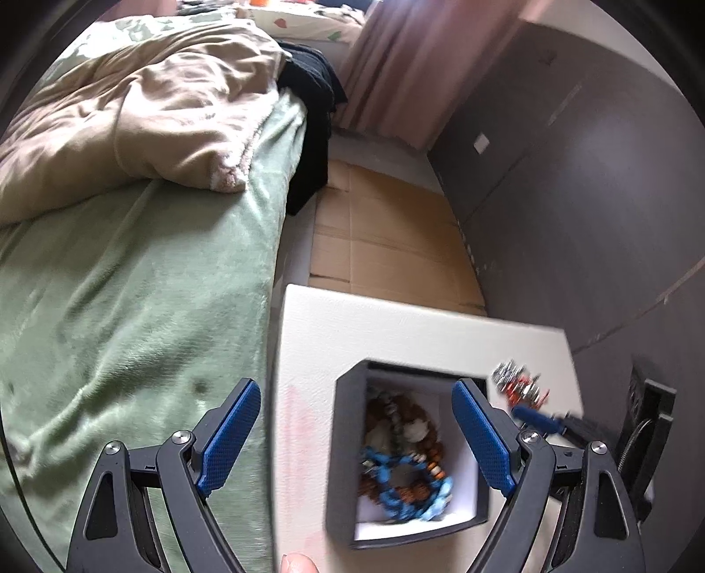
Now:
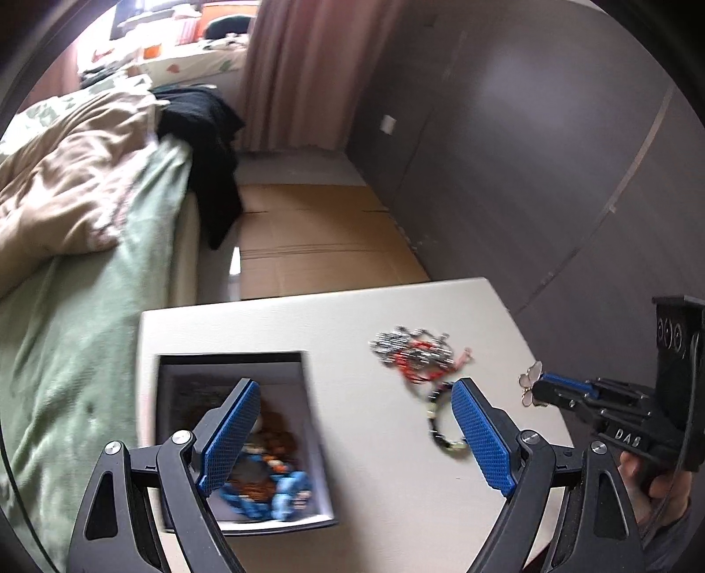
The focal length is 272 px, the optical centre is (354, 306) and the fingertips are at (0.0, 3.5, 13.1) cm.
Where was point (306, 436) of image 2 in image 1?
[457, 446]
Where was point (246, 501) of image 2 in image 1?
[404, 505]
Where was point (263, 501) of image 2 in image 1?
[413, 503]
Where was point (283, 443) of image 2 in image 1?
[438, 451]
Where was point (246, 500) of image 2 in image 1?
[404, 504]
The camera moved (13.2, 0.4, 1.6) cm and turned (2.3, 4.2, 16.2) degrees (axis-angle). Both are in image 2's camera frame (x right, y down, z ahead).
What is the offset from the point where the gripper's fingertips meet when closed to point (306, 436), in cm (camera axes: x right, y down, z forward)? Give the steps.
Match in image 1: (457, 446)
Lens distortion: too large to triangulate
Depth ≈ 16.3 cm
Right of the camera ≈ -3.1 cm
Down from the camera ≈ 8.6 cm
Offset = (right, down, depth) − fingertips = (-3.1, 8.6, 16.3) − (0.0, 3.5, 13.1) = (-3.1, 5.1, 3.2) cm
Would closing now pinch that exact spot? no
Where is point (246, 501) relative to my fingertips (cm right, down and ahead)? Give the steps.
Match in image 1: (404, 505)
Lens distortion: too large to triangulate
Depth ≈ 13.1 cm
Right of the camera ≈ -7.0 cm
Down from the camera ≈ 12.5 cm
Offset = (right, down, depth) − fingertips = (-7.0, 12.5, 13.1) − (0.0, 3.5, 13.1) = (-7.0, 9.0, 0.0) cm
Would closing now pinch that exact spot? no
